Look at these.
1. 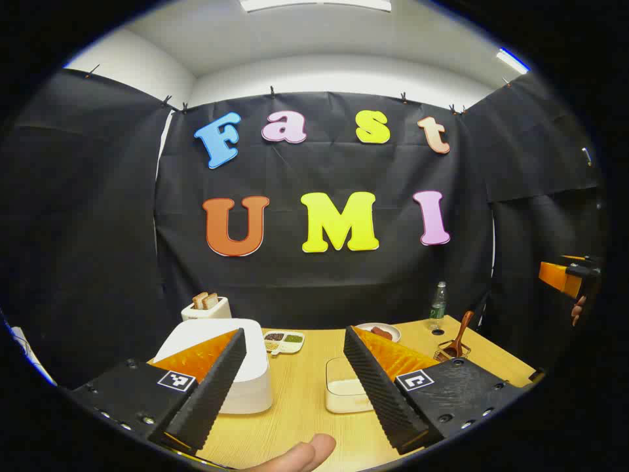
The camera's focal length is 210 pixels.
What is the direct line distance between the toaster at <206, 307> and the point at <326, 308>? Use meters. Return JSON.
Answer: {"estimate_m": 0.515}
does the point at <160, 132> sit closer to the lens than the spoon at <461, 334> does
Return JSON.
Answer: {"estimate": false}
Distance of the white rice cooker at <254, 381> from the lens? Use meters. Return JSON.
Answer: {"estimate_m": 0.248}
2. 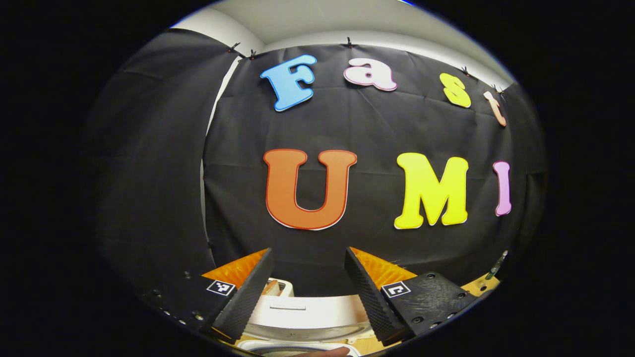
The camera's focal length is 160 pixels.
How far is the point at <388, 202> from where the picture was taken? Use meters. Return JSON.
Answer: {"estimate_m": 0.484}
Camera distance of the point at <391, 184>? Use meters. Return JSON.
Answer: {"estimate_m": 0.490}
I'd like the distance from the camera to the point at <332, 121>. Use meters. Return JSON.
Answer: {"estimate_m": 0.534}
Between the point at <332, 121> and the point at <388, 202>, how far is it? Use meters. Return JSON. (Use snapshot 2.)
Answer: {"estimate_m": 0.377}
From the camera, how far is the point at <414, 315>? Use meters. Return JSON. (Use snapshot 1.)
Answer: {"estimate_m": 0.889}
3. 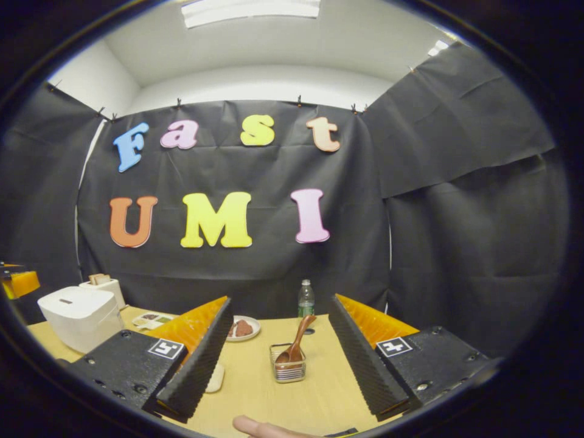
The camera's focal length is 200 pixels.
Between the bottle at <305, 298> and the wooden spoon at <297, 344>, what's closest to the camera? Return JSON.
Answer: {"estimate": "wooden spoon"}
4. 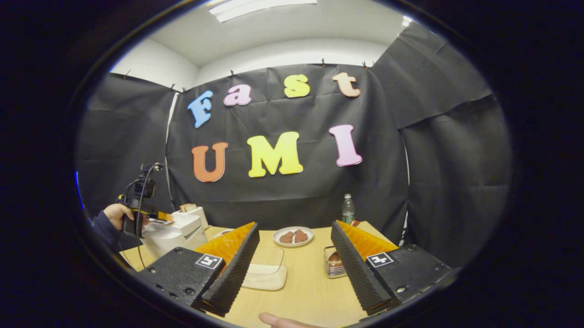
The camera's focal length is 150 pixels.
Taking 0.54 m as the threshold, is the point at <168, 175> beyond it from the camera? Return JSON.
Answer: {"estimate": true}
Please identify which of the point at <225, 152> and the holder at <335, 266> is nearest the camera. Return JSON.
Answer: {"estimate": "holder at <335, 266>"}
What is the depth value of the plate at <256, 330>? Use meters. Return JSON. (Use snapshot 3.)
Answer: {"estimate_m": 0.592}
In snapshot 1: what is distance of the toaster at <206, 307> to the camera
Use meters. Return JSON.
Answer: {"estimate_m": 0.589}
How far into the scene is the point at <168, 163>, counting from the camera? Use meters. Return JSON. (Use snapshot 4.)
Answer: {"estimate_m": 0.861}
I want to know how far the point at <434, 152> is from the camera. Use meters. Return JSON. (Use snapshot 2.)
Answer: {"estimate_m": 0.474}
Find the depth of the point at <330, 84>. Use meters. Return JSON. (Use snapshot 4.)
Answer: {"estimate_m": 0.948}
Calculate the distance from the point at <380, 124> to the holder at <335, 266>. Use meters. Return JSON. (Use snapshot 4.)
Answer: {"estimate_m": 1.015}
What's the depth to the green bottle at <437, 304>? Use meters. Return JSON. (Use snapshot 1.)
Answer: {"estimate_m": 0.665}
